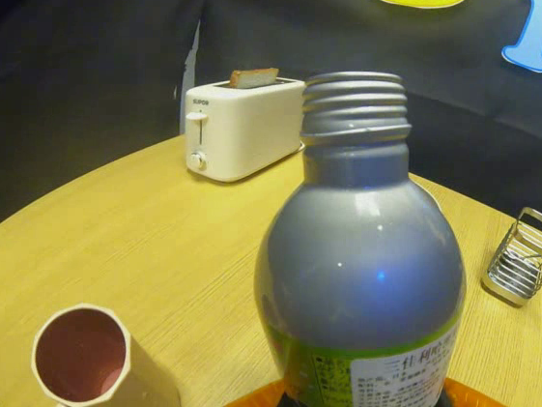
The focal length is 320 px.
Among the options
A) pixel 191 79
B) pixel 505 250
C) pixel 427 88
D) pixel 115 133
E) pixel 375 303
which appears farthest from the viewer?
pixel 191 79

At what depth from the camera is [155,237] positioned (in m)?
0.45

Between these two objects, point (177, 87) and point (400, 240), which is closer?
point (400, 240)

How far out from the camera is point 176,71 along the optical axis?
3.480 ft

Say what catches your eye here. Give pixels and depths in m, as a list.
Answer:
- pale wooden table [148,236]: 0.454 m

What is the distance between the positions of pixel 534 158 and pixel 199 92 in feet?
2.29

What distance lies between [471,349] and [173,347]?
313mm

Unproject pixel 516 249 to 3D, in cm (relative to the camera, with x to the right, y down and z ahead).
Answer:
(32.6, 6.1, 32.9)

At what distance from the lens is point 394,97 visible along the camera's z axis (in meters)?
0.07

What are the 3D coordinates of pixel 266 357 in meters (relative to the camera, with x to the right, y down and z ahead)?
(-0.013, 0.160, 0.263)

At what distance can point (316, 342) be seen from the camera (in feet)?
0.23

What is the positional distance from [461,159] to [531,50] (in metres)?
0.37

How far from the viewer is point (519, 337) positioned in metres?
0.24

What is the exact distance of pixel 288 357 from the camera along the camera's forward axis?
3.15 inches

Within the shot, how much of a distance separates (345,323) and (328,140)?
0.05 meters

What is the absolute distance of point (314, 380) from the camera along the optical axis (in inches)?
3.00

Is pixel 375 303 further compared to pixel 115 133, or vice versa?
pixel 115 133

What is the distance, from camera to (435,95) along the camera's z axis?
644 mm
